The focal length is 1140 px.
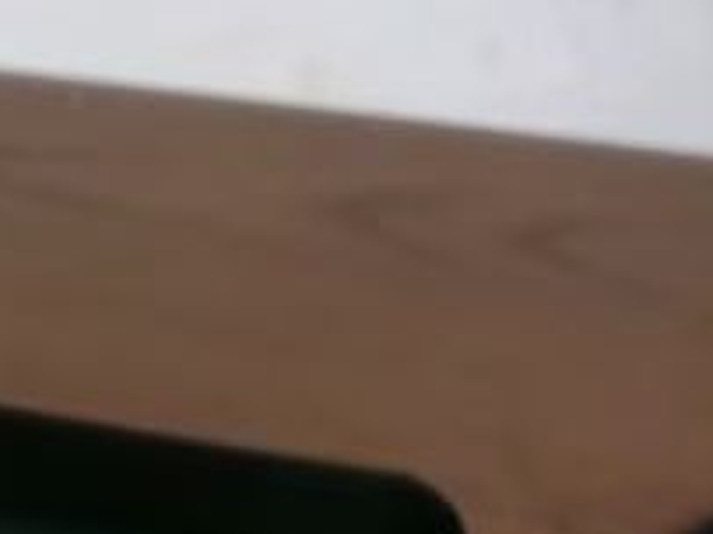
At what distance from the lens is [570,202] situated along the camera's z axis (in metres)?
0.570

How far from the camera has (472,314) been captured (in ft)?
1.593

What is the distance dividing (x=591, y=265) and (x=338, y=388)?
0.485 feet

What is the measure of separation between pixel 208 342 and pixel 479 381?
106mm

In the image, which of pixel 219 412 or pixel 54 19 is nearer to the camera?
pixel 219 412

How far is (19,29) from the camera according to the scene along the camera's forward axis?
593 mm

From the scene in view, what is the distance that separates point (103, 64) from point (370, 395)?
0.880 ft

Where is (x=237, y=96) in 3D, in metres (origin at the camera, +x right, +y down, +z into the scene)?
(-0.065, -0.090, 0.612)

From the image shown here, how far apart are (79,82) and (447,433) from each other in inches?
12.06

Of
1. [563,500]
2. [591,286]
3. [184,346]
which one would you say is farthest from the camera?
[591,286]

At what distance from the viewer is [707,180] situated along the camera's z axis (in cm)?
60.1

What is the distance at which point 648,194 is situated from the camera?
58.1 centimetres

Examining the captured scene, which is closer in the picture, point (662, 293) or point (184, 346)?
point (184, 346)

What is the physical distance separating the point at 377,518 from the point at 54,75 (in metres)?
0.358

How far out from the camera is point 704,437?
0.443 meters

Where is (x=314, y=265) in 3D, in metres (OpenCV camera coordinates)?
(-0.020, 0.000, 0.500)

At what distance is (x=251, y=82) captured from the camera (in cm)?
60.5

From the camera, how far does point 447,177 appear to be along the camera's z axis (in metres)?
0.576

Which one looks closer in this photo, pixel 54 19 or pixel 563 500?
pixel 563 500

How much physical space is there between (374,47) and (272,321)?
18.8 centimetres

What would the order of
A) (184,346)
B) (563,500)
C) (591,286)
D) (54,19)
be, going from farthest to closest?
(54,19)
(591,286)
(184,346)
(563,500)

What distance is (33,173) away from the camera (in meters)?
0.532

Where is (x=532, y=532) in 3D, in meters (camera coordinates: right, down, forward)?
(0.057, 0.089, 0.390)
